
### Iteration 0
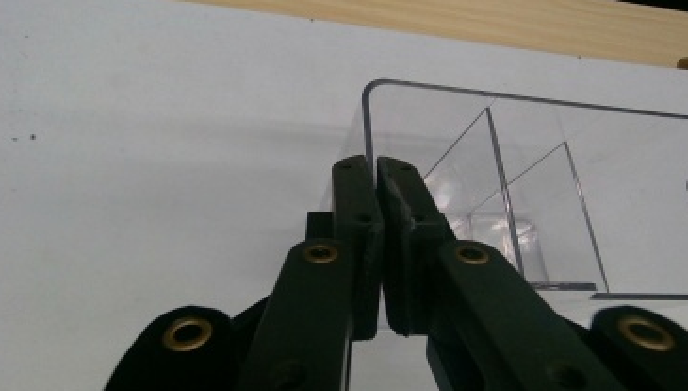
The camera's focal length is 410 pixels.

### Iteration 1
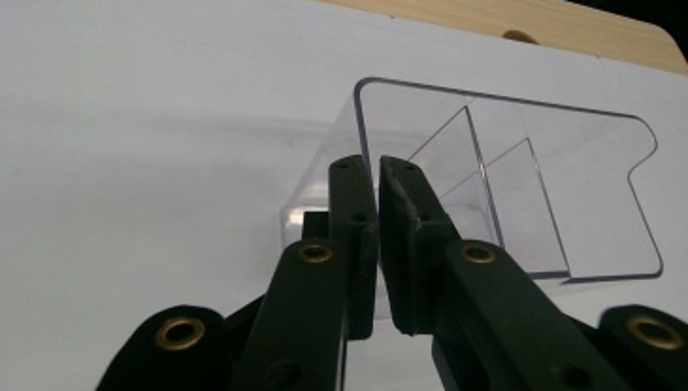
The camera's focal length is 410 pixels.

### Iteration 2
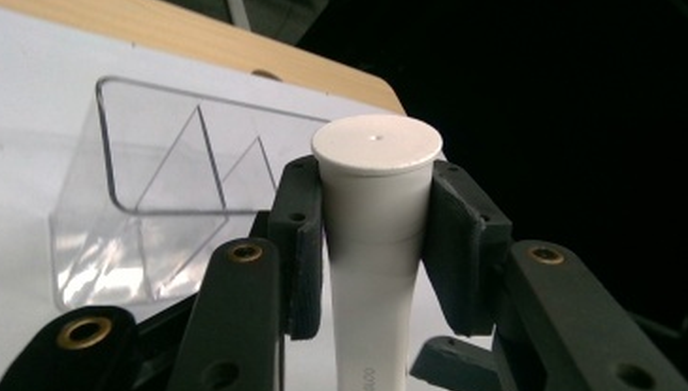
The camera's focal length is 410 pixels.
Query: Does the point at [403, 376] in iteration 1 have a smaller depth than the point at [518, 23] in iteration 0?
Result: yes
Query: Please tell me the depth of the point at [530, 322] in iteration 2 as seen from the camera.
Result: roughly 6.4 centimetres

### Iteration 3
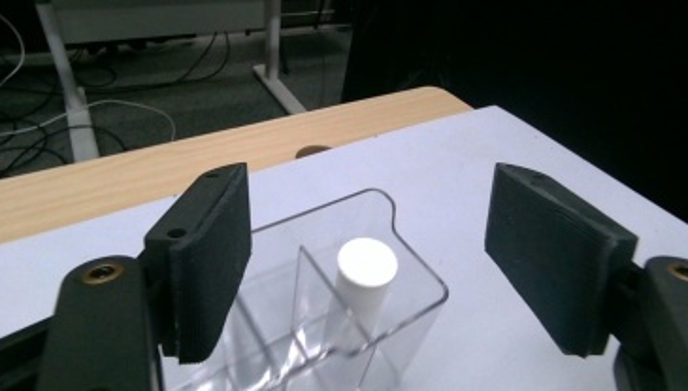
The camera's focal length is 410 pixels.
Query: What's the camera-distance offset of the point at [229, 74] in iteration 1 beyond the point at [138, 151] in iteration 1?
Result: roughly 3.3 centimetres
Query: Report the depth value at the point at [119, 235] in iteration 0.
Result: roughly 18.5 centimetres
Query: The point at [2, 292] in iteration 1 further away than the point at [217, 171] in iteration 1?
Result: no
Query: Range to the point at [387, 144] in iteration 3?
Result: roughly 40.8 centimetres
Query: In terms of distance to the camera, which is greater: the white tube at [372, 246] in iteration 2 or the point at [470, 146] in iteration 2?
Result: the point at [470, 146] in iteration 2
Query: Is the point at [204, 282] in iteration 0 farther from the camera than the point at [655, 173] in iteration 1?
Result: no
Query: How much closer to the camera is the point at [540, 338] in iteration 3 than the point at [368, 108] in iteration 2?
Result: 22.4 centimetres
